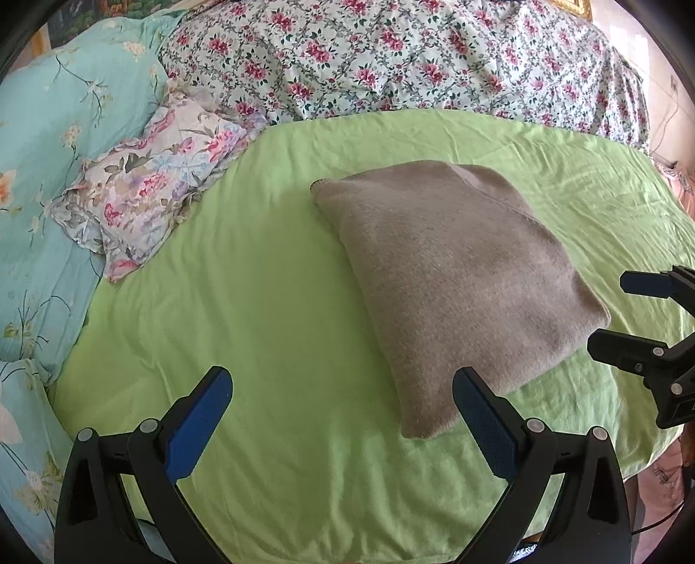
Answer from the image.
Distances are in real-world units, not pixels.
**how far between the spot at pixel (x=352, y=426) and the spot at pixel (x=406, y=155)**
About 40.4 cm.

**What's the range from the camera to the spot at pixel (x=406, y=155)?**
About 39.7 cm.

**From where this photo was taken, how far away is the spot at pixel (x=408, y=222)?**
About 23.8 cm.

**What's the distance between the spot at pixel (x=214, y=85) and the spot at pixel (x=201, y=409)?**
About 65.4 cm.

